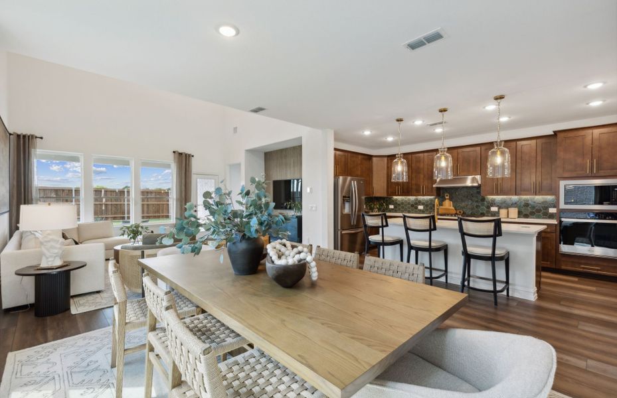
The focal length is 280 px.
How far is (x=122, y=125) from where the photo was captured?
690cm

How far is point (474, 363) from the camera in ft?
3.92

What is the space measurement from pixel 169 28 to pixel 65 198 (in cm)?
617

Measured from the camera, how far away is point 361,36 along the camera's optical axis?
85.1 inches

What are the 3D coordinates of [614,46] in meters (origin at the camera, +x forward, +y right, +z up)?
(2.32, 2.50, 1.25)

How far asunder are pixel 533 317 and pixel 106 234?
7517 mm

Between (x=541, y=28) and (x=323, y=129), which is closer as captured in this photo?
(x=541, y=28)

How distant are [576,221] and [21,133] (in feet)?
33.1

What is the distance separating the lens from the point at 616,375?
6.70 ft

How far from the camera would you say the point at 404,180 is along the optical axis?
402 centimetres

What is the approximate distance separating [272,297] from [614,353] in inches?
116

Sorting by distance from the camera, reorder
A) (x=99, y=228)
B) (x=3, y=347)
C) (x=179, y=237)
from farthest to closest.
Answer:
1. (x=99, y=228)
2. (x=3, y=347)
3. (x=179, y=237)

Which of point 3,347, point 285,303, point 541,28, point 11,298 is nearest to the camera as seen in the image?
point 285,303

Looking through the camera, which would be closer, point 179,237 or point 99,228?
point 179,237

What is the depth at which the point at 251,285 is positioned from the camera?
158 cm

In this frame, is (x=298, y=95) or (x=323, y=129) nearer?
(x=298, y=95)

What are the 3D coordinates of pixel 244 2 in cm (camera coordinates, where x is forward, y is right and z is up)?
(179, -41, 124)

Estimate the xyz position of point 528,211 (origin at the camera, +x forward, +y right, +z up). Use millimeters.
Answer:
(5312, 4119, -230)

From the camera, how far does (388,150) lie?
7.19 m

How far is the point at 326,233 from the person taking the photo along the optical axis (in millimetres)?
5203

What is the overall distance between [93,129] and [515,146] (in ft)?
29.0

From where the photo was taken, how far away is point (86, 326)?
285cm

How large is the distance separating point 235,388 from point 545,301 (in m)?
3.96
